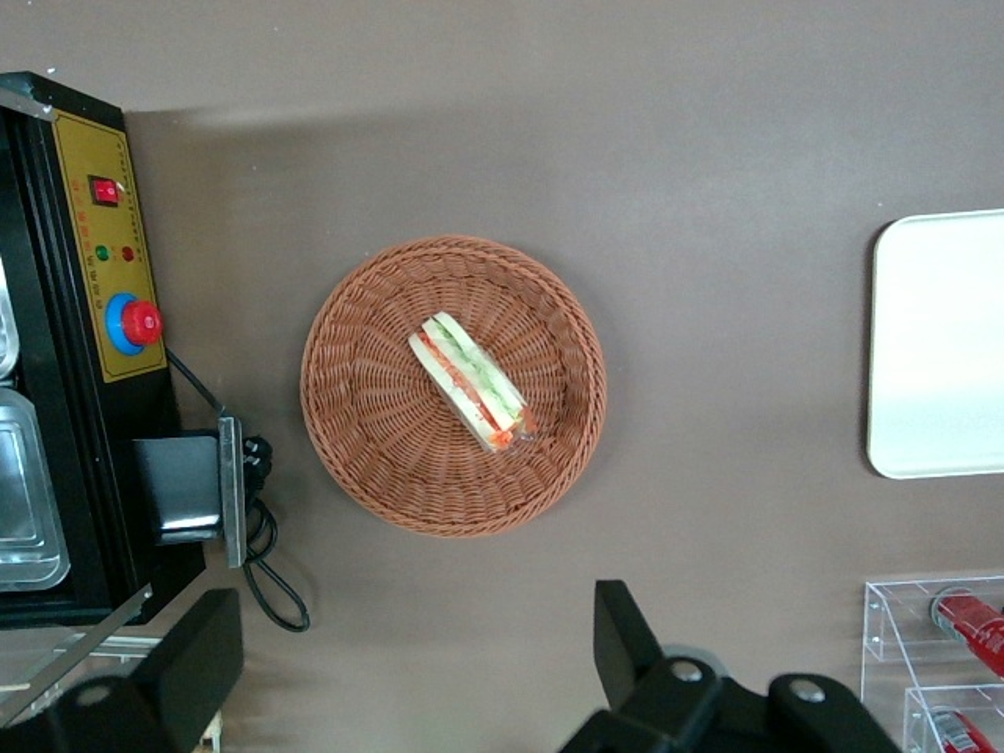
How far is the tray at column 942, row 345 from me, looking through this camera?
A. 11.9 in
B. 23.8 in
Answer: B. 23.8 in
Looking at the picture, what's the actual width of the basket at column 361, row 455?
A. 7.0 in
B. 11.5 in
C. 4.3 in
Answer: B. 11.5 in
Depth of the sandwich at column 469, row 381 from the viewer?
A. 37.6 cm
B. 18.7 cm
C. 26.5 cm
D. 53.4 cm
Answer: D. 53.4 cm
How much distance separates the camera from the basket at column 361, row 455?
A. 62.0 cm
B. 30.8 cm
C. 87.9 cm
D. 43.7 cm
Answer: A. 62.0 cm
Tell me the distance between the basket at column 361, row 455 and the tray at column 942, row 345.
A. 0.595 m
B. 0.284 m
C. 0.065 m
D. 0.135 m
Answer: A. 0.595 m
